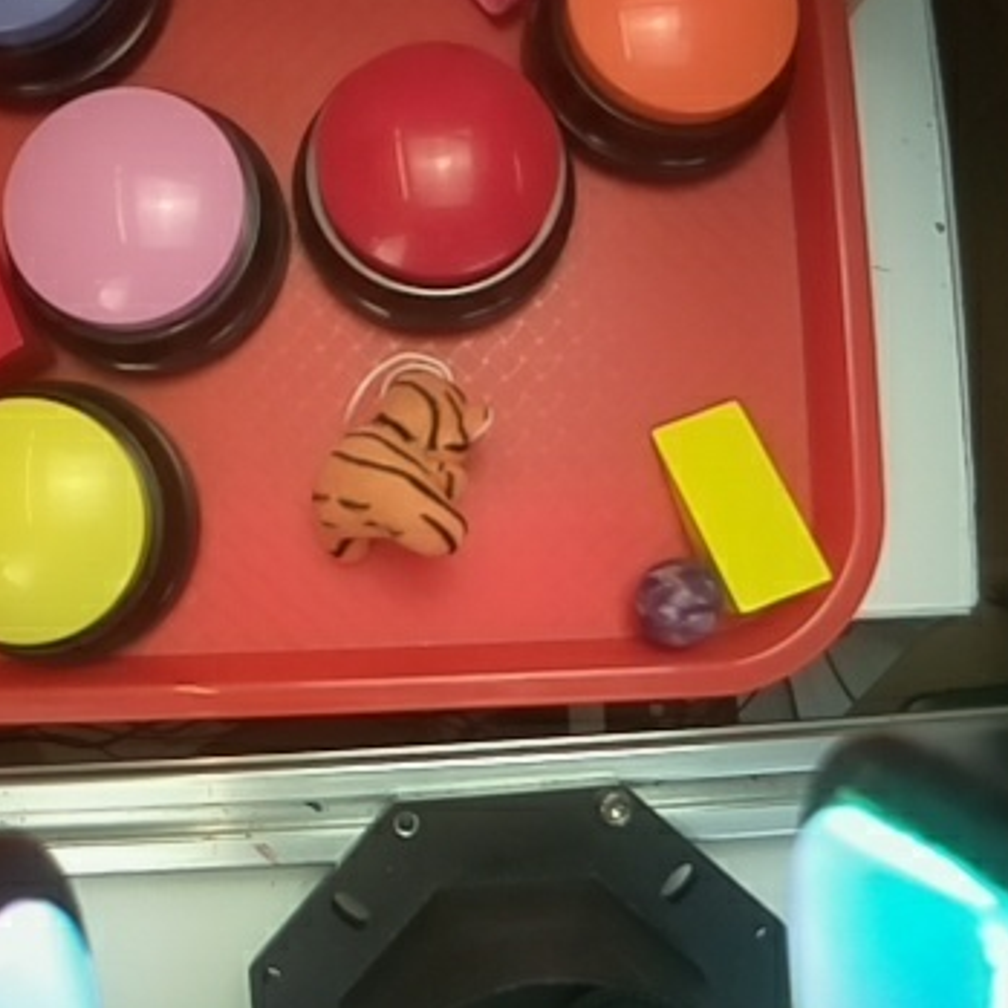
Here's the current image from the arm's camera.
- The yellow button seen at (27, 518) doesn't move. Which way, right or left, does the orange button seen at (683, 7) need to travel in the image to reach it?
- Left
- To get to the orange striped plush toy seen at (400, 483), must the orange button seen at (683, 7) move right or left in the picture?
- Left
- Quick one: the yellow wedge block seen at (740, 506) wider than 5 cm? Reply YES or NO.
- NO
- Which side of the image would the yellow button seen at (27, 518) move toward on its way to the yellow wedge block seen at (740, 506), the left or the right?
- Right
- In the photo, does the orange striped plush toy seen at (400, 483) lie right or left of the small purple ball seen at (683, 602)?
- Left
- Is the small purple ball seen at (683, 602) too wide for fingers limited to a 1.5 cm opening? Reply YES or NO.
- YES
- Considering only the image's vertical axis, to reach the orange button seen at (683, 7), which way does the yellow button seen at (27, 518) need to move?
- Up
